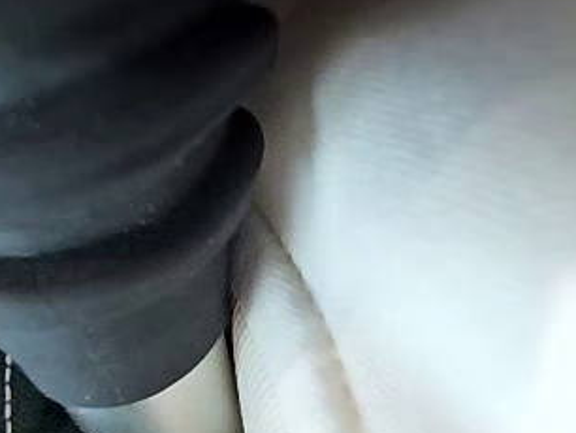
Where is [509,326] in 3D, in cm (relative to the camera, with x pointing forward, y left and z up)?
(6.7, -2.5, -1.3)

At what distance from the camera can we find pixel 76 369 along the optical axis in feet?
0.225

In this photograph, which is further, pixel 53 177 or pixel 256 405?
pixel 256 405

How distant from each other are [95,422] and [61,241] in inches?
1.28

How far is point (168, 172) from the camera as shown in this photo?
2.44 inches

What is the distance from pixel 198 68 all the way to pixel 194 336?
3.4 cm

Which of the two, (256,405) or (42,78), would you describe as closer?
(42,78)

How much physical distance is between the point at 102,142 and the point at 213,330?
32 millimetres

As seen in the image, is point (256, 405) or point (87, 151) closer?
point (87, 151)

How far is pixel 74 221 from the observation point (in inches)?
2.34

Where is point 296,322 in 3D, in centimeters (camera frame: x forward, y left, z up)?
(7.5, -0.1, -1.4)

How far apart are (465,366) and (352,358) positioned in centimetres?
1.4

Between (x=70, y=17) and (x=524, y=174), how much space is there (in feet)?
0.165

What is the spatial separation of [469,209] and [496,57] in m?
0.018

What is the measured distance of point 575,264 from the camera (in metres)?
0.063

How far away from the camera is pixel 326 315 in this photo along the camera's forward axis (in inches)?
2.98

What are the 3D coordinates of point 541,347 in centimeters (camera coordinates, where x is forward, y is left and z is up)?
(6.5, -2.8, -1.5)

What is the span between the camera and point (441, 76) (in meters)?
0.070

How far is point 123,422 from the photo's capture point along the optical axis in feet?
0.262

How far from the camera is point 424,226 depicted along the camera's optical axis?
7.2 cm

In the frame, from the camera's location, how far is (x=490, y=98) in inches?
2.67
